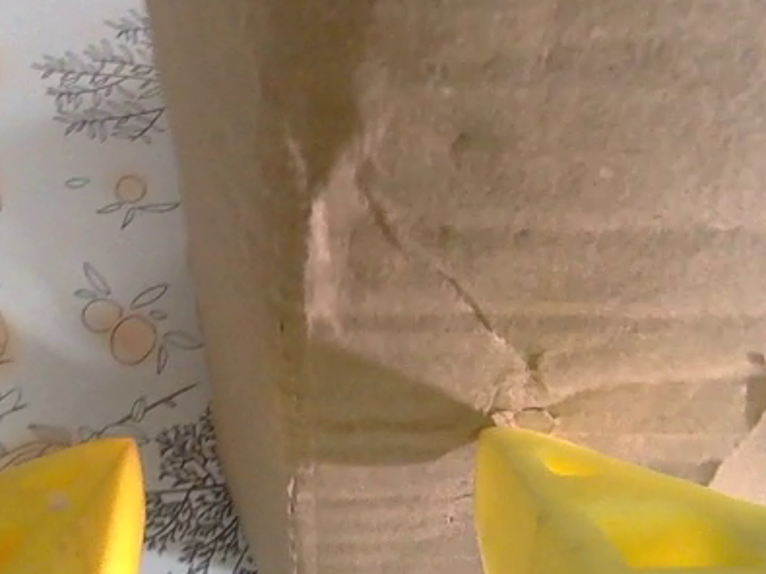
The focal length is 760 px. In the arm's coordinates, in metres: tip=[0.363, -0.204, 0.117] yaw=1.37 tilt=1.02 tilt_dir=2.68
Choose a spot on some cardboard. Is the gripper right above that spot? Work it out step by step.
Cardboard: pixel (532, 175)
Spot straight below the gripper: (143, 540)
Gap right in the picture ≈ 0.006 m
Gap up in the picture ≈ 0.021 m
Picture right, in the arm's axes = (cos(yaw), sin(yaw)) = (cos(1.37), sin(1.37)) = (0.199, 0.980)
Picture up, in the arm's axes = (-sin(yaw), cos(yaw)) = (-0.980, 0.199)
Move = gap right × picture right + gap up × picture up = 0.006 × (0.199, 0.980) + 0.021 × (-0.980, 0.199) = (-0.019, 0.010) m
Goal = tip + move = (0.363, -0.204) + (-0.019, 0.010) = (0.344, -0.194) m
Distance to move = √((-0.019)² + 0.010²) = 0.021 m
Lined up (within 0.02 m)? 0.021 ≥ 0.02, so no
